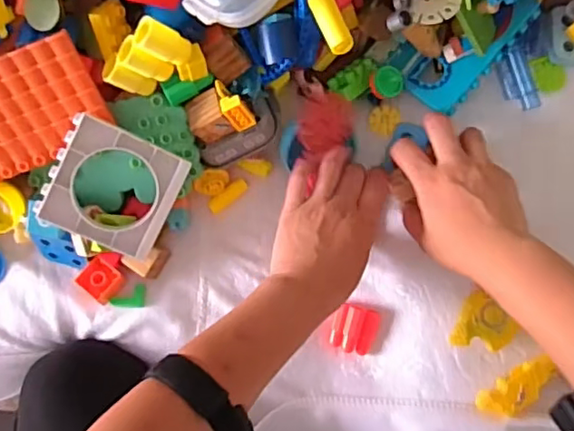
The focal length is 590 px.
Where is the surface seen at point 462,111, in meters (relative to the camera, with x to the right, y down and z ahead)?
(0.162, -0.096, 0.551)

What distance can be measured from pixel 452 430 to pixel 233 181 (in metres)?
0.290

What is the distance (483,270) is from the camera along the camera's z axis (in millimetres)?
439

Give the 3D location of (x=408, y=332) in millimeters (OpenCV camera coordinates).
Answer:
(108, 104, 533)

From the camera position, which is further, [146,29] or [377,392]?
[377,392]

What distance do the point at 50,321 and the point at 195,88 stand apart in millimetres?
260

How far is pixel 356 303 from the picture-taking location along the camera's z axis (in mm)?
541

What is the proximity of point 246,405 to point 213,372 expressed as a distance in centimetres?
3.8

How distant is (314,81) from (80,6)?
21.4 cm

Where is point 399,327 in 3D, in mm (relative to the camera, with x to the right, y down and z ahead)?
(101, 100, 536)

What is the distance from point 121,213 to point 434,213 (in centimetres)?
26.8

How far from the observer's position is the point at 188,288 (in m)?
0.539

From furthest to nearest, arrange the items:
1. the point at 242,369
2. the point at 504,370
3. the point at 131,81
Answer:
1. the point at 504,370
2. the point at 131,81
3. the point at 242,369

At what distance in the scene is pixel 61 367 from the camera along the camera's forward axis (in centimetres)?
52.6

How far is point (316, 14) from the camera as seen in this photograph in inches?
16.07

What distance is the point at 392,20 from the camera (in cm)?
46.9

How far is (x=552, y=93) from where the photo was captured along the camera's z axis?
541 millimetres

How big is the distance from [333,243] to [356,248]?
0.085ft

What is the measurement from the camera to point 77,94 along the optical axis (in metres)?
0.464

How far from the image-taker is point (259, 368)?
1.350 ft

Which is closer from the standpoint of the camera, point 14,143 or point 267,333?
point 267,333

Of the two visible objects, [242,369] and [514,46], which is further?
[514,46]

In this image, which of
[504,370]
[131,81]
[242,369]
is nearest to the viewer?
[242,369]
